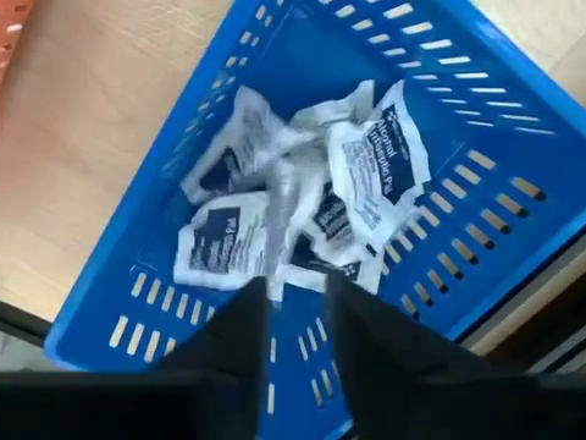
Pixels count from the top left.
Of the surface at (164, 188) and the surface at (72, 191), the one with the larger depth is the surface at (72, 191).
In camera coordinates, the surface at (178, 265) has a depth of 16.1 cm.
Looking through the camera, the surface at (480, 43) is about 9.8 cm away.
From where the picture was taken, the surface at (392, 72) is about 14.6 cm away.
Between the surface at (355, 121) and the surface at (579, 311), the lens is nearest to the surface at (355, 121).
